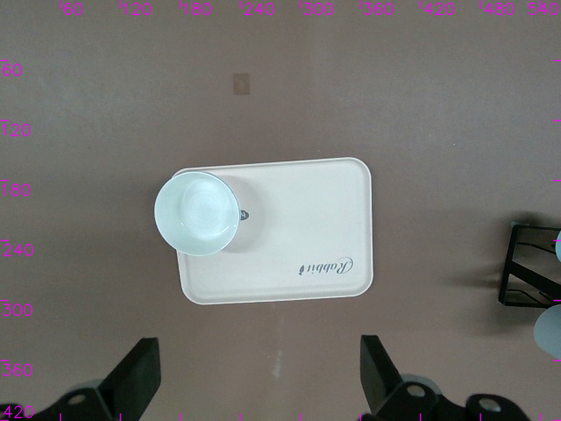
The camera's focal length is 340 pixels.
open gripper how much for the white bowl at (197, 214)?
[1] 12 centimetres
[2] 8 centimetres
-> 1
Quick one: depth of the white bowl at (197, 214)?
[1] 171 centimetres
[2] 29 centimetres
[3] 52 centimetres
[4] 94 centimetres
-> 3
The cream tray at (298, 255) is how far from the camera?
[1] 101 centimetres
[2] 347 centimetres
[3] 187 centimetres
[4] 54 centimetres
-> 4
